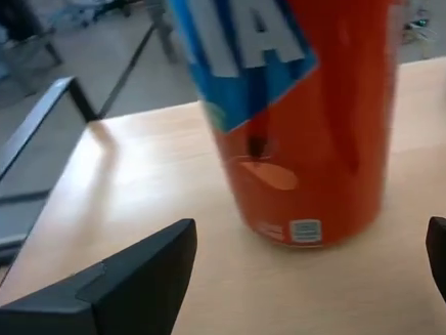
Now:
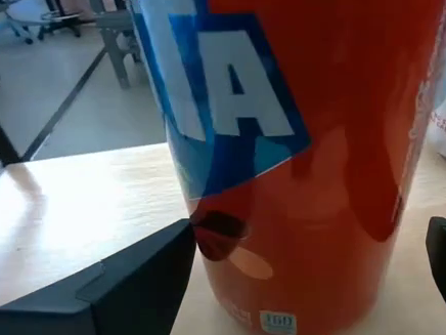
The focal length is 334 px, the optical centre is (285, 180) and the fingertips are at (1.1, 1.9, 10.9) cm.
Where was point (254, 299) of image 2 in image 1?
[282, 213]
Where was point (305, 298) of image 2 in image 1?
[325, 207]
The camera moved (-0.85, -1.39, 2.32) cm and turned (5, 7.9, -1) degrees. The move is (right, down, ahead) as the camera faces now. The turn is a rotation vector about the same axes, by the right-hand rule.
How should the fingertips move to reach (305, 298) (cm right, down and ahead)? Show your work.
Match in image 1: (325, 207)
Lens distortion: small
Corrected for the turn = (325, 207) rotated by (-5, -7.9, 1) degrees = (278, 237)
Shift in y = 237 - 298 = -61 px
Pixels from centre = 237 - 180 = 57 px
Depth = (focal length * move down - pixels from centre * move ahead) / shift = (334 * (-1.39) - 57 * 2.32) / (-61) = (-464.26 - 132.24) / (-61) = -596.5 / (-61) = 9.8 cm
Right of the camera = (x - centre x) * depth / focal length = (305 - 285) * 9.8 / 334 = 0.6 cm
Down from the camera = (y - centre y) * depth / focal length = (298 - 180) * 9.8 / 334 = 3.5 cm
From the fingertips = (right, down, depth) - fingertips = (0.6, 3.5, 9.8) - (1.1, 1.9, 10.9) = (-0.5, 1.6, -1.1) cm
Between the fingers? maybe
